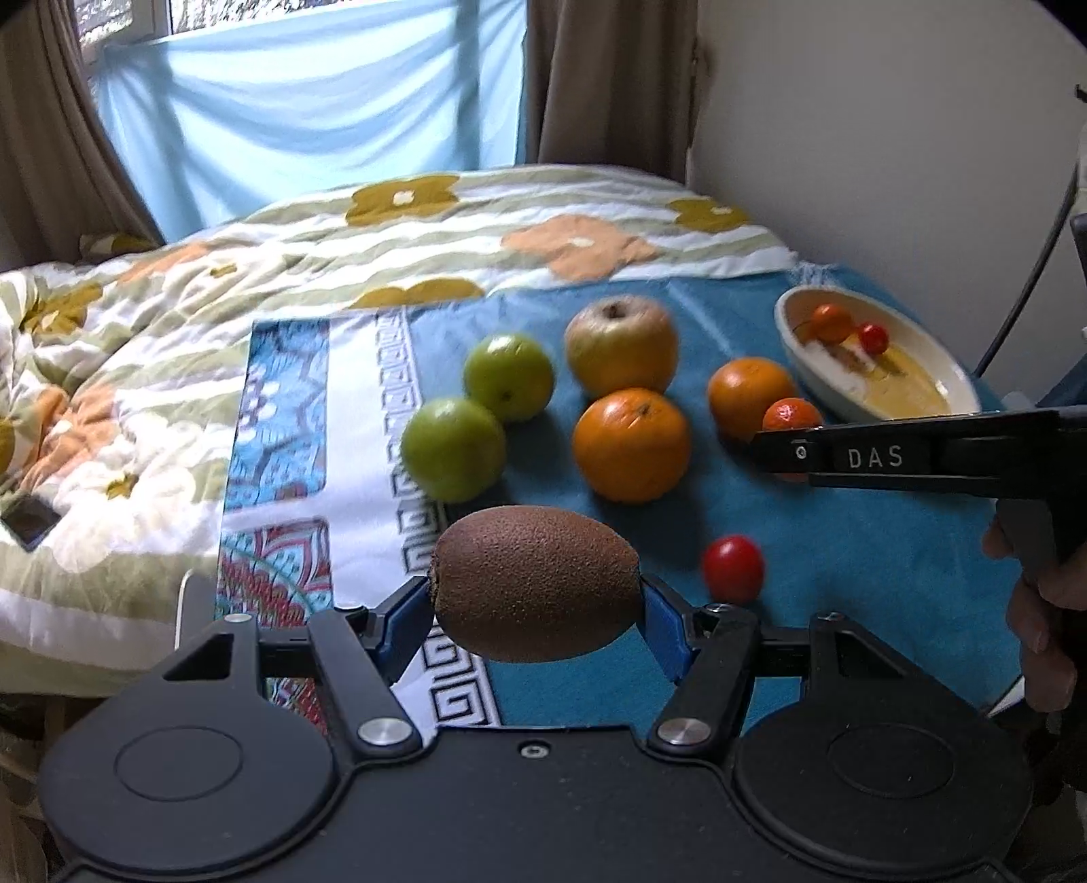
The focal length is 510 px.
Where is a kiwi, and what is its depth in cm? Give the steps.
Pixel: (537, 582)
Endpoints: (431, 584), (640, 584)
Size in the image = 640 - 431 = 209 px
Real size: about 5.8 cm
Distance from the camera = focal length * real size / size in the image = 510 * 5.8 / 209 = 14.2 cm
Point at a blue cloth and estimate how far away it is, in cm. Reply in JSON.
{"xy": [850, 544], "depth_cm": 25.4}
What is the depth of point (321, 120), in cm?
115.3
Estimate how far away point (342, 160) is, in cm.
127.4
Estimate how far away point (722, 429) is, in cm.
30.1
